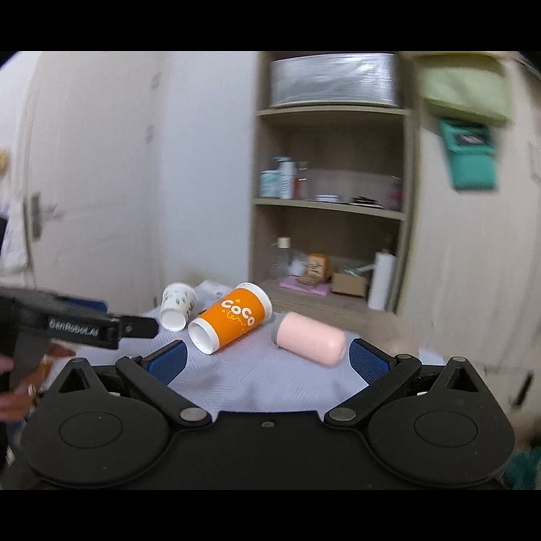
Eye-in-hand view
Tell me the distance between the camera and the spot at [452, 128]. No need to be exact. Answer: About 368 mm.
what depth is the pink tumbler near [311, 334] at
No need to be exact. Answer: About 369 mm.
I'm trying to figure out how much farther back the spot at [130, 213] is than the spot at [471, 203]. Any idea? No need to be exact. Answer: About 813 mm.
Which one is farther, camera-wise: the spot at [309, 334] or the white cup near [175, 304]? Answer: The white cup near [175, 304].
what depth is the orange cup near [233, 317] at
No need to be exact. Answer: About 400 mm.
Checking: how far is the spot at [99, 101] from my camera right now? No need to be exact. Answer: About 797 mm.
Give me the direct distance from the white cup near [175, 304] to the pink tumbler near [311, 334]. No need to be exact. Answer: About 244 mm.
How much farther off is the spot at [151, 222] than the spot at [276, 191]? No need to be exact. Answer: About 632 mm.
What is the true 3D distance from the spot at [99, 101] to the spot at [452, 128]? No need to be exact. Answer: About 1454 mm.
